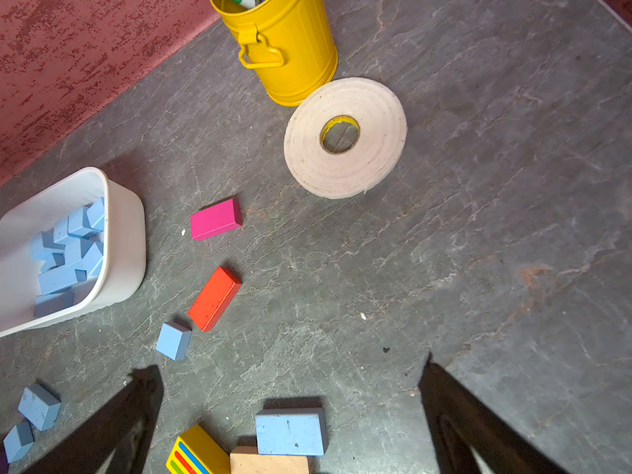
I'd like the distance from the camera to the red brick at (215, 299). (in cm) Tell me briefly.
27.1 centimeters from the camera.

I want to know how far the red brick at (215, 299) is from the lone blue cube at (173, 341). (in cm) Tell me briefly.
About 6.6 centimeters, straight-line.

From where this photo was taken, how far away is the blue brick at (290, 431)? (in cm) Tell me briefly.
22.6 centimeters, roughly.

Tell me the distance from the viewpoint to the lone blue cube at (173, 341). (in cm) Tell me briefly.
Roughly 27.5 centimeters.

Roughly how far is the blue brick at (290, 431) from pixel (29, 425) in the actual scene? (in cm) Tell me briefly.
Around 39.1 centimeters, point to point.

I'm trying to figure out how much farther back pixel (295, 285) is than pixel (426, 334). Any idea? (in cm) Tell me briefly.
3.7 centimeters behind.

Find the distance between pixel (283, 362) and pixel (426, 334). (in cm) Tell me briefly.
~13.0 centimeters

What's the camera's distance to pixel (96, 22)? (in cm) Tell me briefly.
Maybe 33.9 centimeters.

